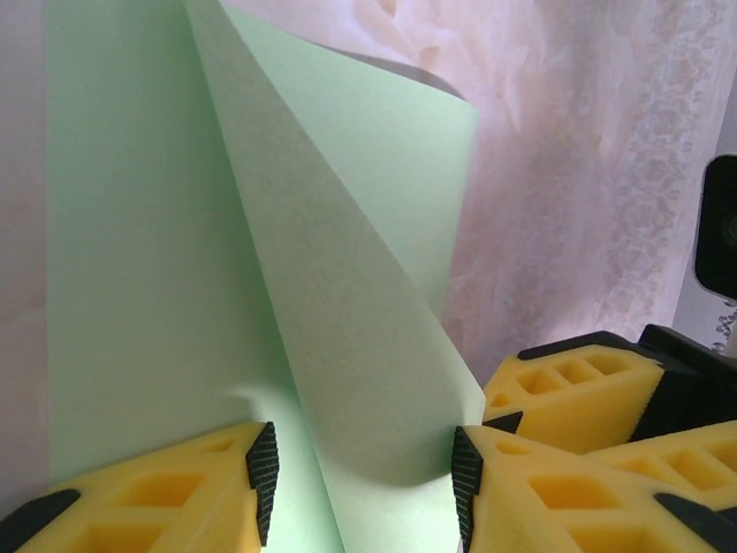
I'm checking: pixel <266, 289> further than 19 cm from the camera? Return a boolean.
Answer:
false
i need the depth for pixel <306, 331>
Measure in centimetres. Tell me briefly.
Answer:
Its depth is about 8.8 cm.
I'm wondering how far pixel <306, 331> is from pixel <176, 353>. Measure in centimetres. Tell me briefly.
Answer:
Estimated: 2.4 cm.
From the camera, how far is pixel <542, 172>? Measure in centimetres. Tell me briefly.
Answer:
Maybe 17.0 cm.
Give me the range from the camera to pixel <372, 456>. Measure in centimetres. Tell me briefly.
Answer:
The depth is 10.1 cm.
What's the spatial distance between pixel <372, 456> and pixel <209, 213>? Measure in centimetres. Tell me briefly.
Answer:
Just about 6.3 cm.
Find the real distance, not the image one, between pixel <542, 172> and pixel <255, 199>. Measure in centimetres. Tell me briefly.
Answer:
I'd say 12.9 cm.
